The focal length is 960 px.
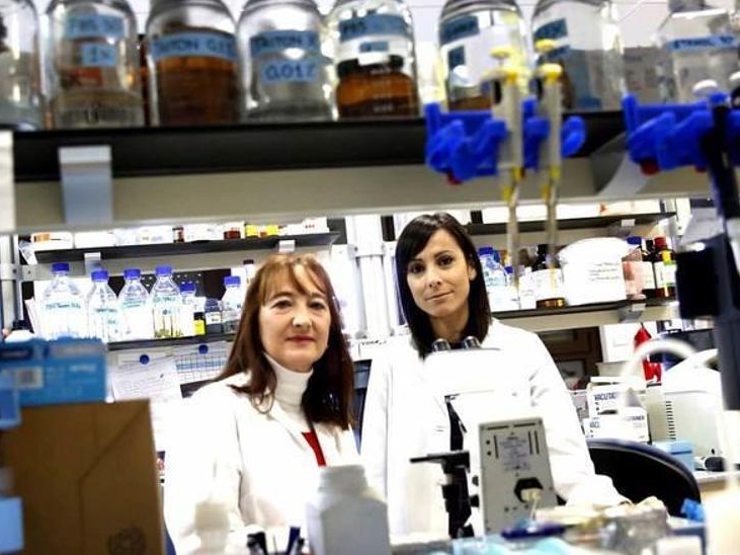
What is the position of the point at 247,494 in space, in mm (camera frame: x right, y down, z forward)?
(-283, 500, 2198)

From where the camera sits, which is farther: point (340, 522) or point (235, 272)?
point (235, 272)

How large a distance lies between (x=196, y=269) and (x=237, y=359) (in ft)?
5.95

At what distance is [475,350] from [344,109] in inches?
23.5

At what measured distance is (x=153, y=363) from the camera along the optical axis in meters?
4.02

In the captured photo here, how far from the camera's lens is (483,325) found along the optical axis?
2.78 metres

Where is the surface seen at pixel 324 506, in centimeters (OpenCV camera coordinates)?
(-6, 31, 127)

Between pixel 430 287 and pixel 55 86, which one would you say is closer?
pixel 55 86

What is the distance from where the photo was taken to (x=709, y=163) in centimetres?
111

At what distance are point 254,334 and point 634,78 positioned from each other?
137 centimetres

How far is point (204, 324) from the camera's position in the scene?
404cm

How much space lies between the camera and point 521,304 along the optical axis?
13.5ft

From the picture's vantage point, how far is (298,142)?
1.16 m

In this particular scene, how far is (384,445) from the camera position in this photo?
260cm

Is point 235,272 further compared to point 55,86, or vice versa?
point 235,272

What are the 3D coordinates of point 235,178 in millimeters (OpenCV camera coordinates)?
(-173, -126, 1222)

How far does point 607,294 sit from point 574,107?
2.95m

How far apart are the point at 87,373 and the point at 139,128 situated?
0.33 m

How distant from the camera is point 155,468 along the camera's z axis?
1.20 metres

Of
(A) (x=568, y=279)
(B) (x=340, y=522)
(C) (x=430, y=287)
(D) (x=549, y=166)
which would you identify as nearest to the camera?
(D) (x=549, y=166)

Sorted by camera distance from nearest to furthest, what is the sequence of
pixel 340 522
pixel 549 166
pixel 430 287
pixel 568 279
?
pixel 549 166 < pixel 340 522 < pixel 430 287 < pixel 568 279

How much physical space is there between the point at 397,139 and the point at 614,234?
132 inches

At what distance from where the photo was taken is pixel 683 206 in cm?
456
